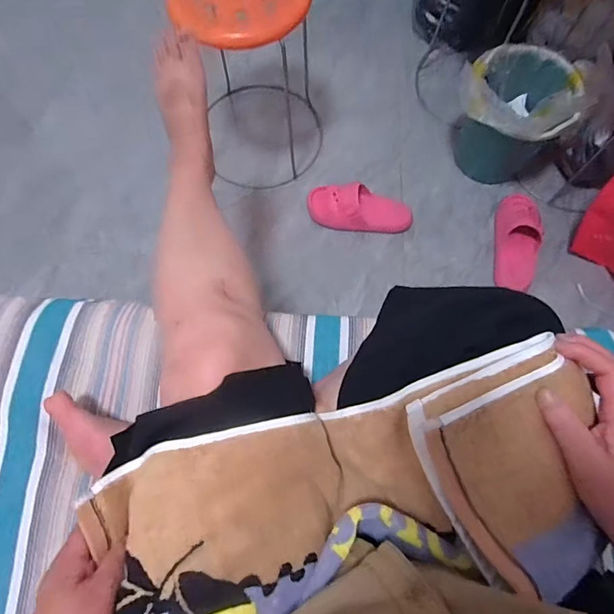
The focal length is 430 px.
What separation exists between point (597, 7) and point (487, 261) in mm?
709

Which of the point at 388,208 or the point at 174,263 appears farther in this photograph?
the point at 388,208

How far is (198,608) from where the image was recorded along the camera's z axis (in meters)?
0.295

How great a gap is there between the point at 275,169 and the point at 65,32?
40.34 inches

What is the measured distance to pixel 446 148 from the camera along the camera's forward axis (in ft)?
4.131

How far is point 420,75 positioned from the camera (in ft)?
4.538

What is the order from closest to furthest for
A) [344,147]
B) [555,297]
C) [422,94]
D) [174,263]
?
1. [174,263]
2. [555,297]
3. [344,147]
4. [422,94]

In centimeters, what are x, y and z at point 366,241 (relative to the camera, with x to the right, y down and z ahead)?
(15.6, -17.1, 111.7)

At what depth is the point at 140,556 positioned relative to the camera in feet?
1.026

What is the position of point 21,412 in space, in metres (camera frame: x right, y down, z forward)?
(-0.312, 0.116, 0.469)

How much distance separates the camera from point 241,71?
136.1 centimetres

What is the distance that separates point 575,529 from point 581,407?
0.095 metres

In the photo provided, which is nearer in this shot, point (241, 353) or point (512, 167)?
point (241, 353)

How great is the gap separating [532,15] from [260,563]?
177.8 centimetres

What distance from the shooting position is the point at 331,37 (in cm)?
140.7

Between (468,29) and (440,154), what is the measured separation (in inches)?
18.23

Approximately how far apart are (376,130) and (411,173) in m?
0.171

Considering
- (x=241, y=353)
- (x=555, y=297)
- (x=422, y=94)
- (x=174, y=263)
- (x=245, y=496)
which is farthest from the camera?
(x=422, y=94)

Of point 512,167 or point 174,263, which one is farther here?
point 512,167

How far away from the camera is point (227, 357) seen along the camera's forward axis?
1.209 feet

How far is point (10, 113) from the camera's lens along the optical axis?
1.434 m

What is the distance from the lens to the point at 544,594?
0.322 metres

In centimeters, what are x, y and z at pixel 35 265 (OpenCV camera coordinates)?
(-68.5, -10.5, 108.1)
